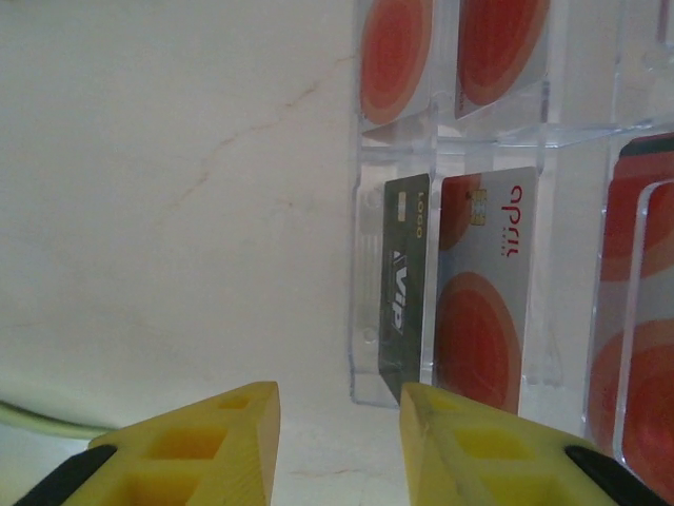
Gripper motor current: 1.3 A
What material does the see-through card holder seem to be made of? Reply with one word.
Plastic
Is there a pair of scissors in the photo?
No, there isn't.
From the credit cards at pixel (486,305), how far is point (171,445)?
about 3.7 in
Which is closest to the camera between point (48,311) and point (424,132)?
point (424,132)
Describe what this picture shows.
A yellow two-fingered gripper is held over a pale surface next to a clear holder with several cards in it.
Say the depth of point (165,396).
about 8.2 in
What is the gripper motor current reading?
The gripper motor current is 1.3 A.
